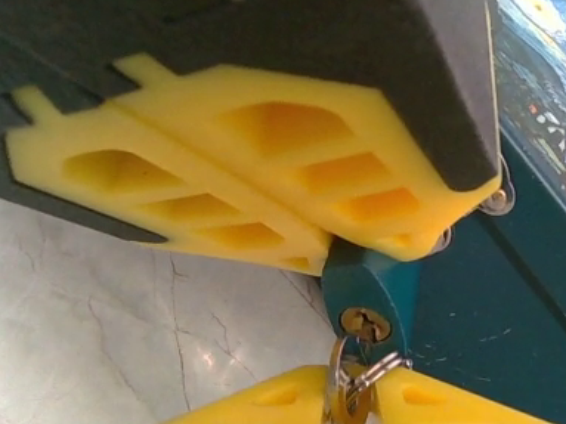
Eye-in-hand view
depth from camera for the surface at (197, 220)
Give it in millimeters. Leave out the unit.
72
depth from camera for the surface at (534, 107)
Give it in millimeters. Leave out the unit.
129
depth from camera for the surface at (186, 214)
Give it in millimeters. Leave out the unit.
72
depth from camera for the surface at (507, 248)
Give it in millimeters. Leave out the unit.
128
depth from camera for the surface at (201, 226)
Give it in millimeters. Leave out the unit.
74
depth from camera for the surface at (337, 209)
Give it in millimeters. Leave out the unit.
68
